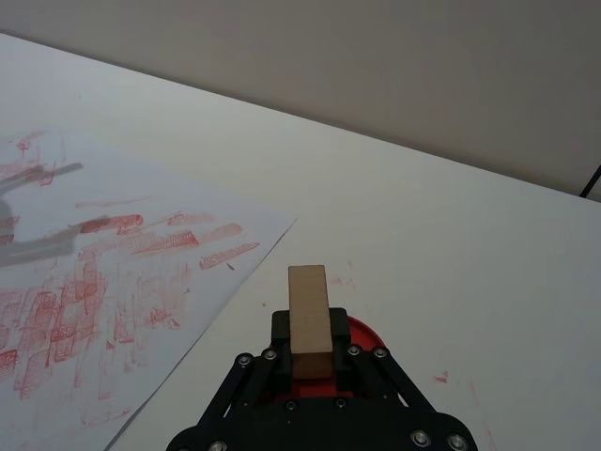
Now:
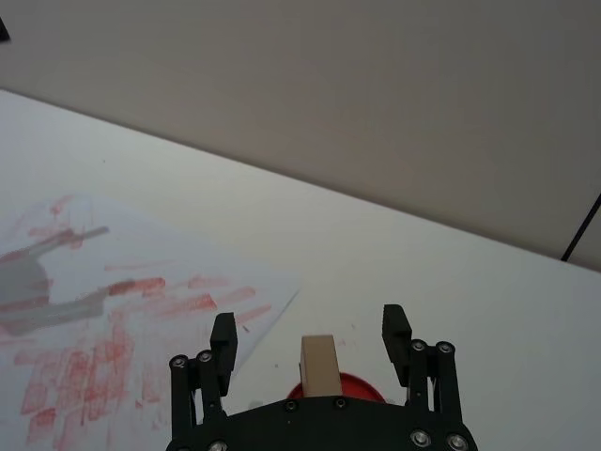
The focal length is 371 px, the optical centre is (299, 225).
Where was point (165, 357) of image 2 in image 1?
[141, 296]
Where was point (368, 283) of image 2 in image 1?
[367, 219]
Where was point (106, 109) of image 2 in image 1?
[81, 41]
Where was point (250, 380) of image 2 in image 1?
[234, 319]
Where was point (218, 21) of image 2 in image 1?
out of view
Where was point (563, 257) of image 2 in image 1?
[582, 193]
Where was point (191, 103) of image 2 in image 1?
[171, 29]
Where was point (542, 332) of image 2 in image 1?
[556, 270]
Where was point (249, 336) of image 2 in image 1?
[233, 274]
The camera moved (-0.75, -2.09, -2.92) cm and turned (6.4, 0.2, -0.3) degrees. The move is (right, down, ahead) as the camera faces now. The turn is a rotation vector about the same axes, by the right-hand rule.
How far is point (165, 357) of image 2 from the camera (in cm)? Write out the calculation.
Same point in image 1: (141, 296)
Lens distortion: small
With the camera's turn undone = (141, 296) rotated by (-6.4, -0.2, 0.3) degrees = (134, 339)
Parallax in x = 134 - 165 = -31 px
Pixels from centre = 134 - 299 = -165 px
Depth = (focal length * move right - pixels from centre * move ahead) / parallax = (371 * (-0.75) - (-165) * (-2.92)) / (-31) = (-278.25 - 481.8) / (-31) = -760.05 / (-31) = 24.5 cm
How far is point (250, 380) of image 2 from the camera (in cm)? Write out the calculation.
Same point in image 1: (234, 319)
Lens distortion: small
With the camera's turn undone = (234, 319) rotated by (-6.4, -0.2, 0.3) degrees = (230, 364)
Parallax in x = 230 - 250 = -20 px
Pixels from centre = 230 - 299 = -69 px
Depth = (focal length * move right - pixels from centre * move ahead) / parallax = (371 * (-0.75) - (-69) * (-2.92)) / (-20) = (-278.25 - 201.48) / (-20) = -479.73 / (-20) = 24.0 cm
